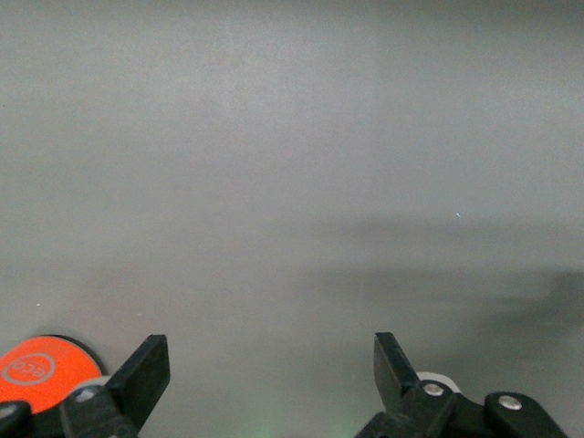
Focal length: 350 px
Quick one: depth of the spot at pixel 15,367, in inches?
22.3 inches
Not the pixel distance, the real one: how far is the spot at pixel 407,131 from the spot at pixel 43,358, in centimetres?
69.0 centimetres
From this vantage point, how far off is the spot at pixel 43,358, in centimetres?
58.7 centimetres
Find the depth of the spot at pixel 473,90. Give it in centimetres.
49.2 centimetres
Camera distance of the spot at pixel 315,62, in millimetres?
496 millimetres
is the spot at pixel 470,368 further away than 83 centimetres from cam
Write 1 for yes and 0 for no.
0
